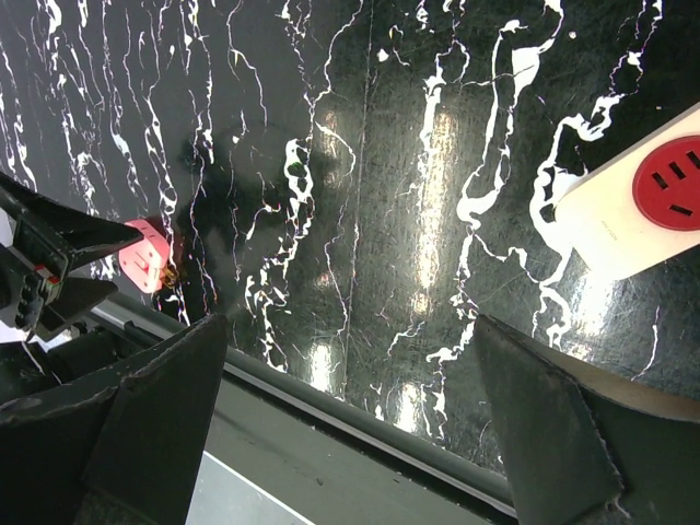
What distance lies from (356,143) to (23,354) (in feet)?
1.390

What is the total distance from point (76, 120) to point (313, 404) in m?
0.377

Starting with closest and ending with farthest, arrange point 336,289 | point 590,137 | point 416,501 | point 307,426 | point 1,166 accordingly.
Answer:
point 590,137
point 336,289
point 416,501
point 307,426
point 1,166

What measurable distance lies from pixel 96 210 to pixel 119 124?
12.1 cm

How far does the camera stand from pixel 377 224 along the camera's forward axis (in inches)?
11.07

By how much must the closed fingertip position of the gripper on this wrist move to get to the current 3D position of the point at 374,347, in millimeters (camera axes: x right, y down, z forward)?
(17, 40, 166)

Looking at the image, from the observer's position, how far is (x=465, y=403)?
11.31 inches

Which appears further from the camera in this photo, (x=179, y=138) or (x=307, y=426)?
(x=307, y=426)

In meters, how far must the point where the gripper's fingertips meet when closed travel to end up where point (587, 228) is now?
0.119

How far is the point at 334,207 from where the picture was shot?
0.296m

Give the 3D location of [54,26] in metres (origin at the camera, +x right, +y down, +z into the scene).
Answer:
(-0.290, -0.232, 0.409)

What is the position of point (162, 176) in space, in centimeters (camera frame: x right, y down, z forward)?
(-17.5, -8.2, 38.8)

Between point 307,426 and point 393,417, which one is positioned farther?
point 307,426

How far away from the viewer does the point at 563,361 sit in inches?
3.81

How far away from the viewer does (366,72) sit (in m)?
0.253

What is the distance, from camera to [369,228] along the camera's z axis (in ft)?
0.938

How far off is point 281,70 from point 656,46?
0.687 ft

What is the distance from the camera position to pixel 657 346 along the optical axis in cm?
21.4

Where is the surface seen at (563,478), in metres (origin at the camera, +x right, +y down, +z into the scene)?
(0.042, 0.043, 0.085)

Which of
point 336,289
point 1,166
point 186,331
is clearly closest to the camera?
point 186,331

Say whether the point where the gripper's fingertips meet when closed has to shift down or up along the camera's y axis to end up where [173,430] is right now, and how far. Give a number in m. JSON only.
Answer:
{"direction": "down", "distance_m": 0.021}

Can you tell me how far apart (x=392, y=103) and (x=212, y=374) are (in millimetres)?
187

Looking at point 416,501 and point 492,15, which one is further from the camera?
point 416,501

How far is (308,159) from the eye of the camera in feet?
0.968

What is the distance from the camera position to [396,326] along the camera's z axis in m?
0.299

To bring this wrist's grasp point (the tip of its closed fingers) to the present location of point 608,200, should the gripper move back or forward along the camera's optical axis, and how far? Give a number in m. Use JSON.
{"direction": "forward", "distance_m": 0.032}

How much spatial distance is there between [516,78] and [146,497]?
22.6cm
